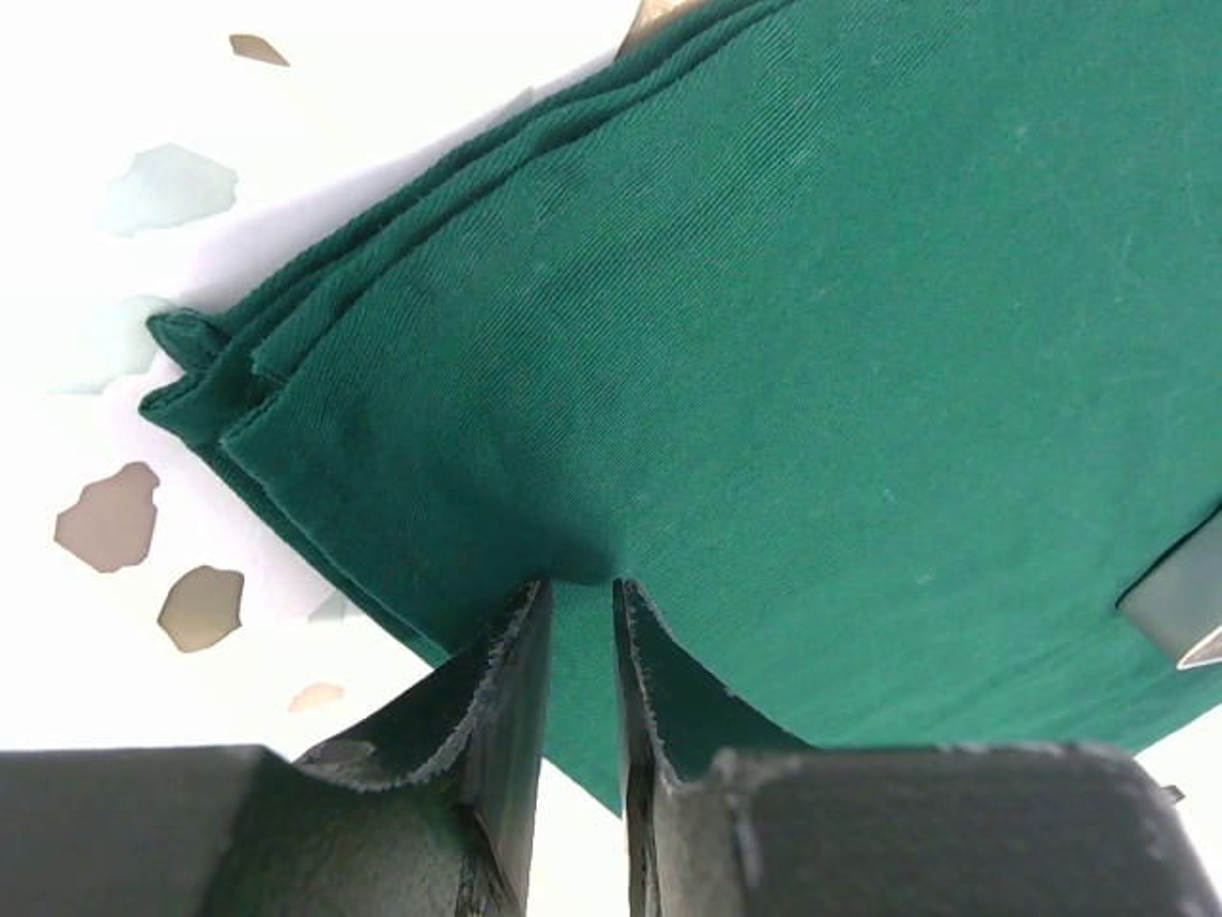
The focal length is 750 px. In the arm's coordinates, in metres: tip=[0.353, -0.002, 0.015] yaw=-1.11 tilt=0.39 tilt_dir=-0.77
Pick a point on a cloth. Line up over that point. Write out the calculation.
Cloth: at (808, 325)
Where the gripper would land: (578, 578)
Gap right in the picture ≈ 0.043 m
Gap up in the picture ≈ 0.050 m
Picture right, in the arm's axes = (cos(yaw), sin(yaw)) = (cos(-1.11), sin(-1.11)) = (0.445, -0.896)
Picture up, in the arm's axes = (-sin(yaw), cos(yaw)) = (0.896, 0.445)
Move = gap right × picture right + gap up × picture up = 0.043 × (0.445, -0.896) + 0.050 × (0.896, 0.445) = (0.064, -0.016) m
New position = tip + move = (0.353, -0.002) + (0.064, -0.016) = (0.417, -0.018) m
Length of the move = √(0.064² + (-0.016)²) = 0.066 m
Lined up before the move (within 0.02 m)? 0.066 ≥ 0.02, so no
